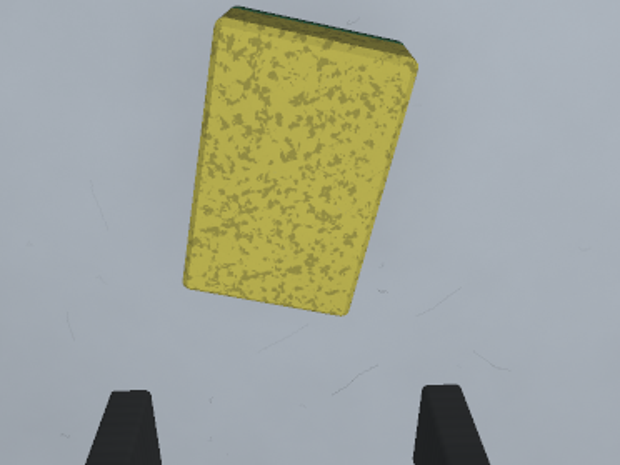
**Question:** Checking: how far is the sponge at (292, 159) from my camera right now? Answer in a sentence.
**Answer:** I'd estimate 175 mm.

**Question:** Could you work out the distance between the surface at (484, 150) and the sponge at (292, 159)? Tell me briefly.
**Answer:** About 74 mm.

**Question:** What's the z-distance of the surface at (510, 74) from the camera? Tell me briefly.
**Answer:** Around 195 mm.

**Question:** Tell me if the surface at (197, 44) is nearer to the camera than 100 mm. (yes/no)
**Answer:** no

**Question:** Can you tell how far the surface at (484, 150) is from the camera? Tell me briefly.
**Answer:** Somewhere near 207 mm.

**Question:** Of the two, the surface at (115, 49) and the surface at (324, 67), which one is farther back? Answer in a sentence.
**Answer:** My answer is the surface at (115, 49).

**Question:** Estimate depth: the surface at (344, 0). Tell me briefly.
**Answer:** About 186 mm.

